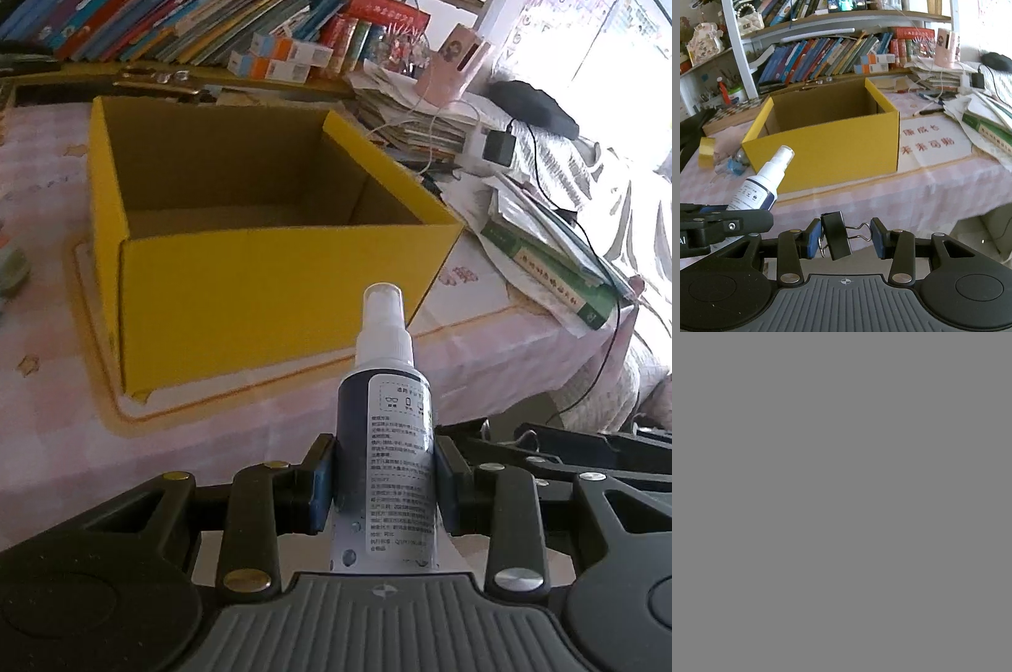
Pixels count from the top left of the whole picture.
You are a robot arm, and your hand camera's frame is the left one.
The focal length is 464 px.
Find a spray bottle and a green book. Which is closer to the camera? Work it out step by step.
Spray bottle: pixel (385, 421), depth: about 13.6 cm
Green book: pixel (554, 285), depth: about 57.6 cm
Depths: 13.6 < 57.6
Answer: spray bottle
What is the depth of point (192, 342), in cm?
25.9
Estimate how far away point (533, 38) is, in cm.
128.8
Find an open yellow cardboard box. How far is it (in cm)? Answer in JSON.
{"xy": [270, 272], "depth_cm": 25.5}
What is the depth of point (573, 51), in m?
1.418
